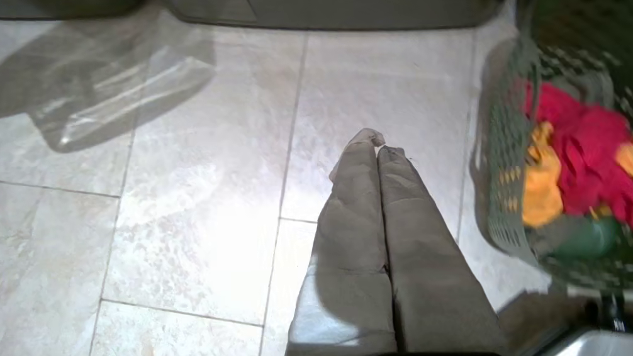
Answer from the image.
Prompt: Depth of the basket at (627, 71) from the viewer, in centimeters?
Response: 61.0

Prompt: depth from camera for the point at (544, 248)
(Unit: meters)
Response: 0.614

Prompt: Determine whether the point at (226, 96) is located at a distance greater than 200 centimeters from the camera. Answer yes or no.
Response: no

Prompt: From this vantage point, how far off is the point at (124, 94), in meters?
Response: 0.865

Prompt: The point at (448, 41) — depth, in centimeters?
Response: 78.3

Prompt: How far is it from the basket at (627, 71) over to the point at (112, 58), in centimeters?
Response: 96.5

